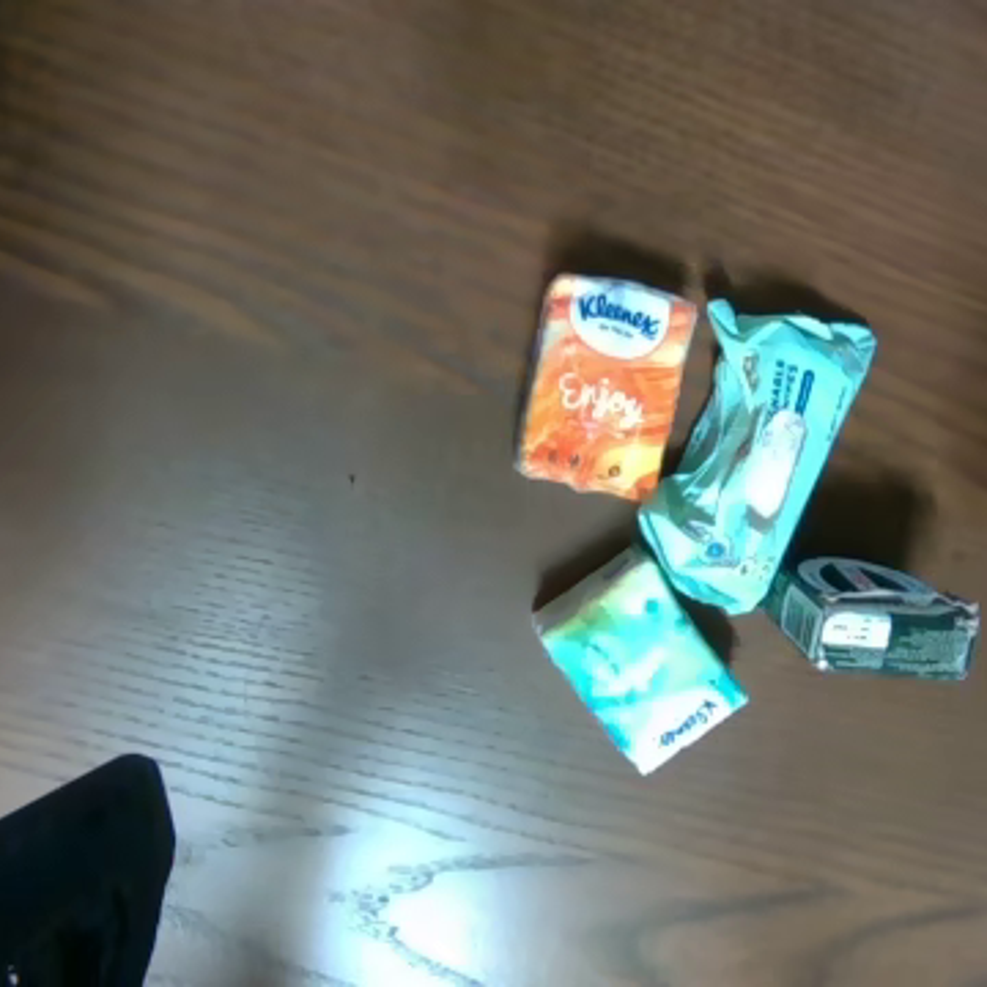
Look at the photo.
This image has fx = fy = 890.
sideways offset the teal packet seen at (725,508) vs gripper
1.9 in to the right
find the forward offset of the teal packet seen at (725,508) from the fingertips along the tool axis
8.8 in
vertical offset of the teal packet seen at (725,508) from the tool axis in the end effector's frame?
3.0 in down
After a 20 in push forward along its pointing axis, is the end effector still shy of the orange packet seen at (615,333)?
no
